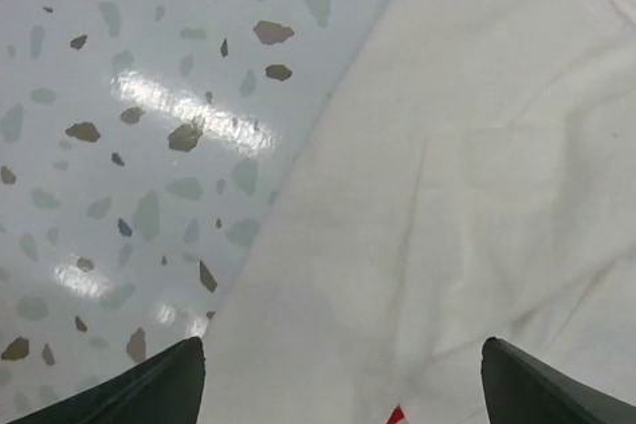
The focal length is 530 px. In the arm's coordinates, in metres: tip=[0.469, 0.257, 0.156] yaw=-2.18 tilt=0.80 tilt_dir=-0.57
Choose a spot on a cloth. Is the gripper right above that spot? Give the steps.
Cloth: pixel (510, 176)
Where the gripper would land: (354, 298)
Error right in the picture ≈ 0.082 m
Error up in the picture ≈ 0.066 m
Picture right, in the arm's axes = (cos(yaw), sin(yaw)) = (cos(-2.18), sin(-2.18)) = (-0.572, -0.820)
Picture up, in the arm's axes = (-sin(yaw), cos(yaw)) = (0.820, -0.572)
Move = error right × picture right + error up × picture up = 0.082 × (-0.572, -0.820) + 0.066 × (0.820, -0.572) = (0.007, -0.105) m
Goal = tip + move = (0.469, 0.257) + (0.007, -0.105) = (0.476, 0.152) m
Distance to move = √(0.007² + (-0.105)²) = 0.105 m
Lined up (within 0.02 m)? 0.105 ≥ 0.02, so no
